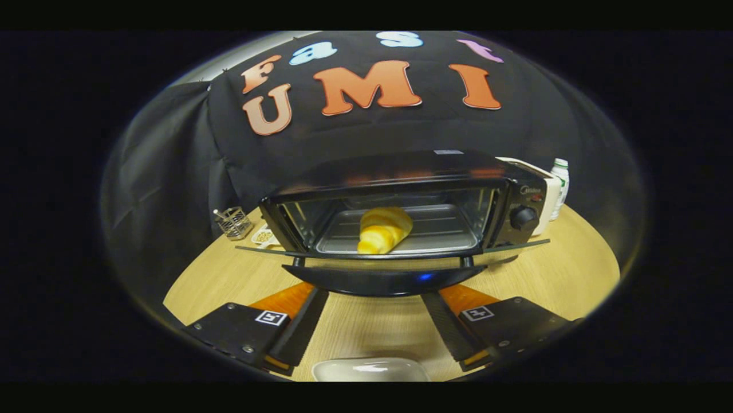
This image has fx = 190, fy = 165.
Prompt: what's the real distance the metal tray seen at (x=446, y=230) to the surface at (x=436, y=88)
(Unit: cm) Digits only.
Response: 62.3

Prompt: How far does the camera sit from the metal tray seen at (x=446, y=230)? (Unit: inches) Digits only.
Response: 11.6

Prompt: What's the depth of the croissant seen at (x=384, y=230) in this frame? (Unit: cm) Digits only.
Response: 26.9

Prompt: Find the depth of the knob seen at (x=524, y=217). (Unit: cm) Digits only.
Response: 17.0

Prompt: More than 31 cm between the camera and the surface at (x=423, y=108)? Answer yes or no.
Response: Yes

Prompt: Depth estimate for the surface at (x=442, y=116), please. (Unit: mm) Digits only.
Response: 590

